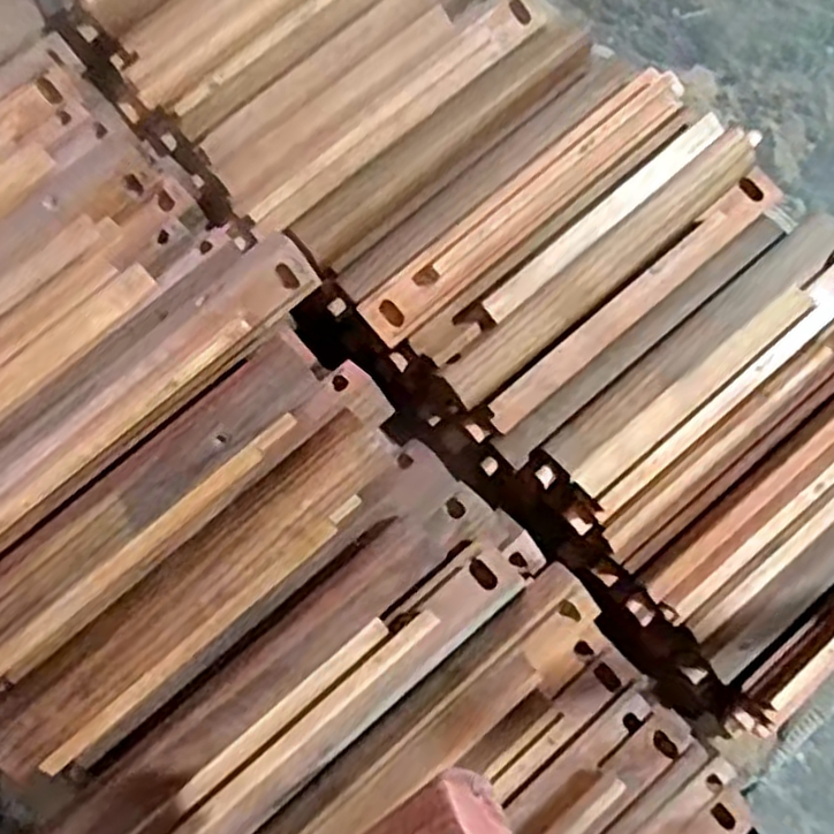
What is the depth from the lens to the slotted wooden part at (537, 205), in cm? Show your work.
Edge pixels: (374, 327), (676, 79)
Physical size parallel to the image plane ≈ 36.5 cm
Apparent size = √((676 − 374)² + (327 − 79)²) = 391 px
Focal length ≈ 810 px
Distance = focal length × physical size / apparent size = 810 × 36.5 / 391 = 75.6 cm
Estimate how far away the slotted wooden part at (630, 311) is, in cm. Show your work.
Edge pixels: (492, 419), (770, 182)
Physical size parallel to the image plane ≈ 34.9 cm
Apparent size = √((770 − 492)² + (419 − 182)²) = 365 px
Distance = focal length × physical size / apparent size = 810 × 34.9 / 365 = 77.4 cm
